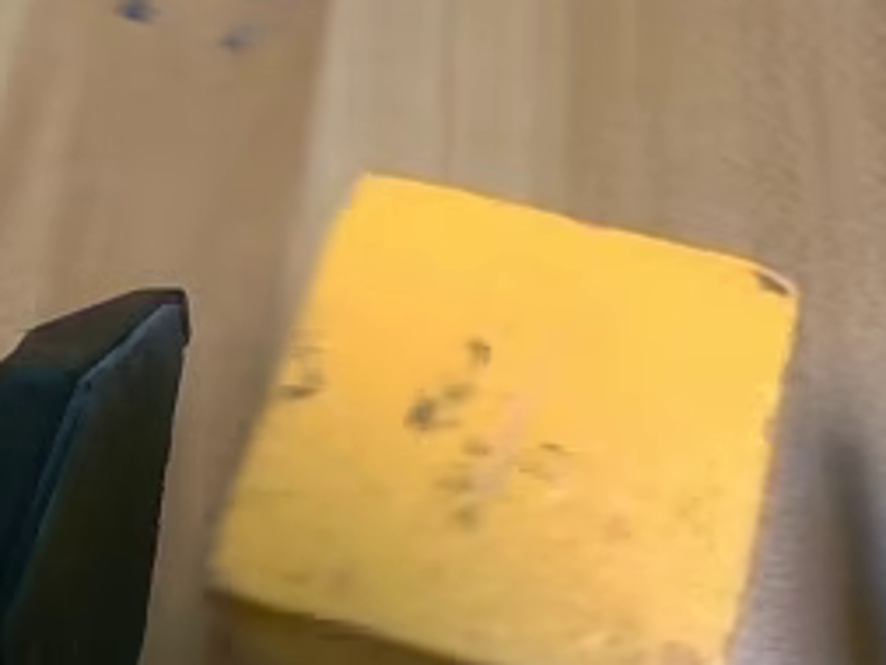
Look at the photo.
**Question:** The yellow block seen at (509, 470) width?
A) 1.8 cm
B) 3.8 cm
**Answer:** B

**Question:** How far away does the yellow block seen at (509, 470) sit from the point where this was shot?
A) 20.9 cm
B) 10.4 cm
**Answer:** B

